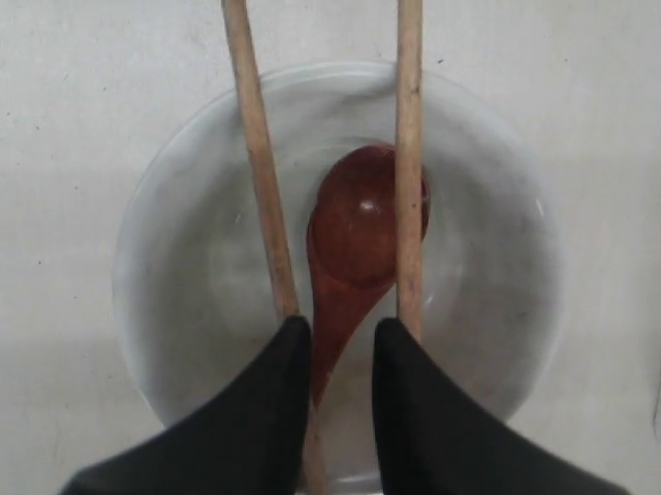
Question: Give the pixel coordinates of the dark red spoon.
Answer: (357, 227)

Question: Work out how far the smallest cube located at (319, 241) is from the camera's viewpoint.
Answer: I can't see the smallest cube here.

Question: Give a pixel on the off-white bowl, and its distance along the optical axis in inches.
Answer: (185, 258), 6.5 in

